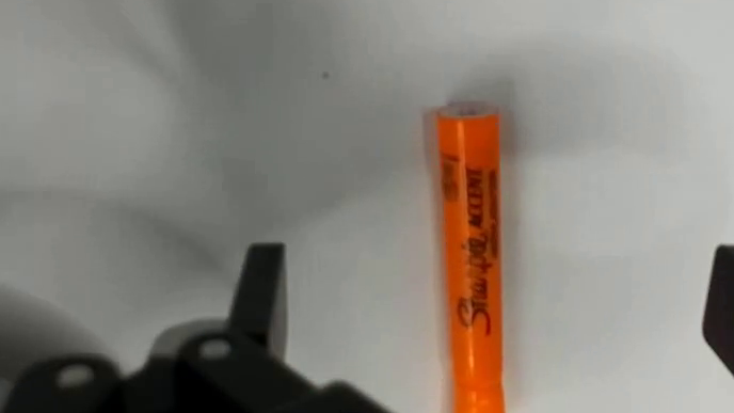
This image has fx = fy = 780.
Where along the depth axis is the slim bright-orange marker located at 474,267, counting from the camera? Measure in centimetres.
24.6 cm
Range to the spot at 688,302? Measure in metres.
0.273 m
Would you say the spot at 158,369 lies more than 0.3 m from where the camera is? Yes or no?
No
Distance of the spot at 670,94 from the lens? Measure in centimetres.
24.5 cm
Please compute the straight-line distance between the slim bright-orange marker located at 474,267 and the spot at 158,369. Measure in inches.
5.7 in
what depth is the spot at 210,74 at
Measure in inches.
9.1 in
